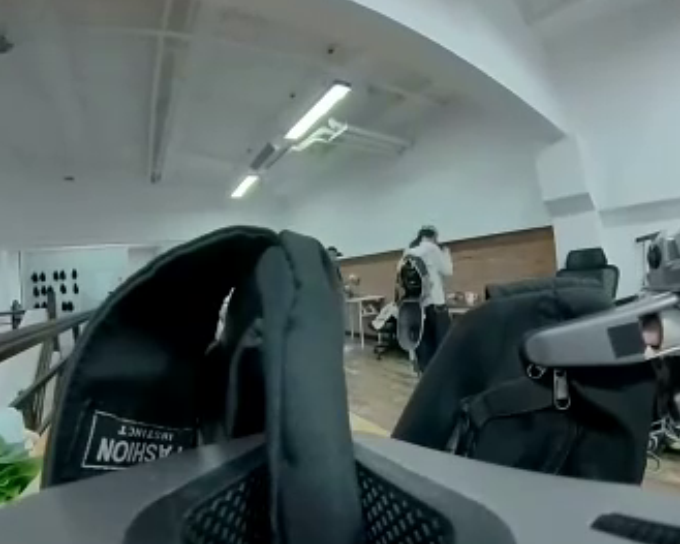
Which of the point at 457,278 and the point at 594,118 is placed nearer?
the point at 594,118

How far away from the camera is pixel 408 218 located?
4462 millimetres

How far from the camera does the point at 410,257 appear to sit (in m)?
2.95

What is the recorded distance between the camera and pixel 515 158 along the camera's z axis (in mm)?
3122

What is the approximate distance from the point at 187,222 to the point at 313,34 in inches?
186.99

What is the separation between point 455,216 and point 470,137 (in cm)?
98.8

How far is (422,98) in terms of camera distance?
3493 millimetres

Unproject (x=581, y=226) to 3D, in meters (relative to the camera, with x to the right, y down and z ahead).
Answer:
(2.260, -0.427, 2.527)

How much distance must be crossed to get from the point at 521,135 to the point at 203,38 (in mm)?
3248

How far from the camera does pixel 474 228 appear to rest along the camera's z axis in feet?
12.01

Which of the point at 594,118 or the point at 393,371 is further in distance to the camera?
the point at 393,371

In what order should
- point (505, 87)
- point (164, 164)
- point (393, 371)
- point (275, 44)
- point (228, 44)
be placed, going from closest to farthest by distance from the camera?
point (505, 87) → point (228, 44) → point (275, 44) → point (393, 371) → point (164, 164)

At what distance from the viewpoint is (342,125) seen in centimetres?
349.1

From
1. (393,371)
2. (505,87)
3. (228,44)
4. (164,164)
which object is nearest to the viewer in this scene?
(505,87)

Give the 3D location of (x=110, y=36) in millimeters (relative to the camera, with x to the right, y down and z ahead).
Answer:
(-2199, -2339, 2165)

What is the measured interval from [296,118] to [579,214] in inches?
123.11

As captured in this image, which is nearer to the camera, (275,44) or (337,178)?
(275,44)

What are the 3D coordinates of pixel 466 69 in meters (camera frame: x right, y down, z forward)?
(0.728, -1.150, 1.546)

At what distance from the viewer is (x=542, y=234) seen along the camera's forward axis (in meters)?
3.02

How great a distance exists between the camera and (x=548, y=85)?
2346mm

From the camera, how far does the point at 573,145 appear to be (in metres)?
2.38

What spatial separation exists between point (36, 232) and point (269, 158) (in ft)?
15.77

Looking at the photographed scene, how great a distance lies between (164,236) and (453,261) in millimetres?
5453
